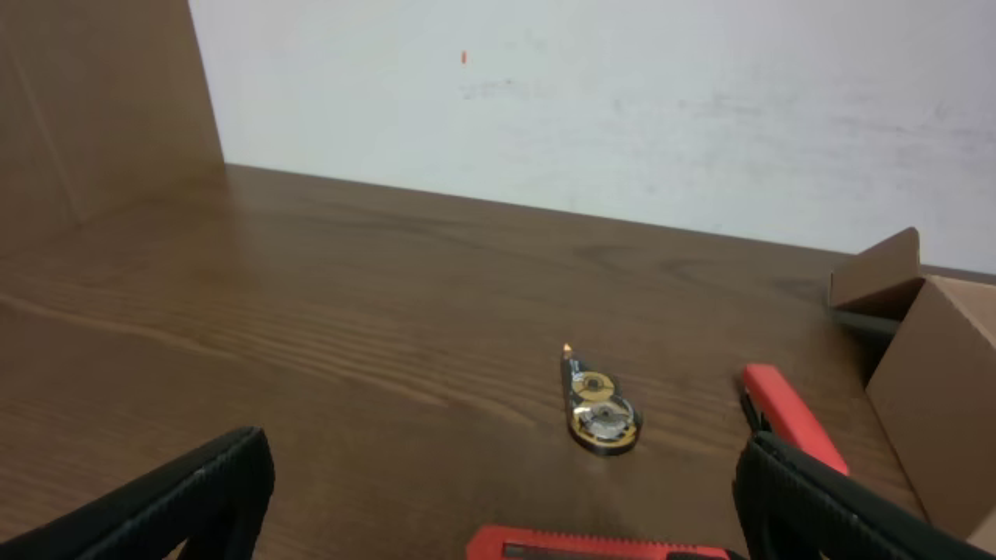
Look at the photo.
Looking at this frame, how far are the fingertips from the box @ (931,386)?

33.2 centimetres

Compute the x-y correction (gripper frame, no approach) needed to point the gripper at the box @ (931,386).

right 25.9 centimetres, then down 11.7 centimetres

